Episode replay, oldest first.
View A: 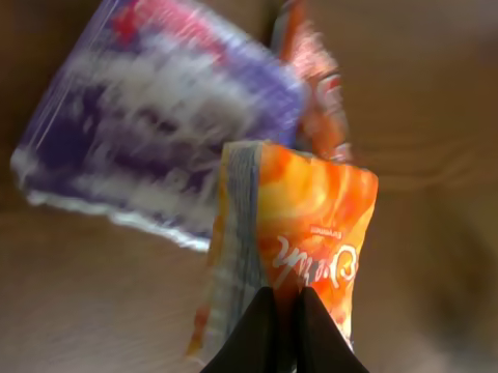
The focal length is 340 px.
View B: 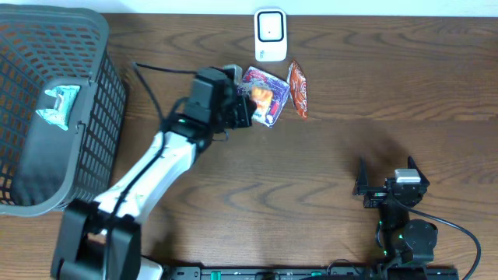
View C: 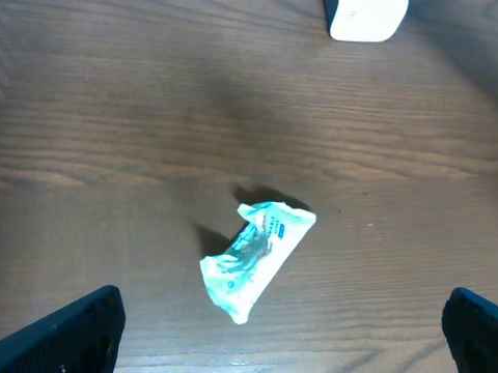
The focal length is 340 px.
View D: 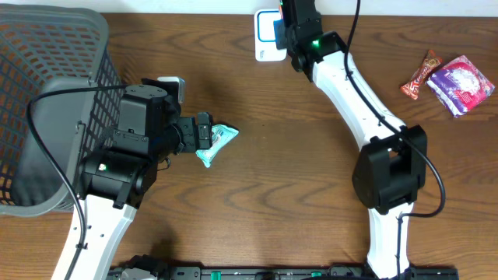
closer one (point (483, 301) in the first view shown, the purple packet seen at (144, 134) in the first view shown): The purple packet seen at (144, 134) in the first view shown.
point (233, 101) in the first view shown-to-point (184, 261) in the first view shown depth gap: 3.8 cm.
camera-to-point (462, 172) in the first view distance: 40.1 cm.
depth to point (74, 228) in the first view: 19.9 cm.
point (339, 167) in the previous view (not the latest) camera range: 37.6 cm.
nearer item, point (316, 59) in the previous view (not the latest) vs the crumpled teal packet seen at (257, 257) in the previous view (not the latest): The crumpled teal packet seen at (257, 257) in the previous view (not the latest).
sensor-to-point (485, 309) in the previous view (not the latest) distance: 7.4 cm.
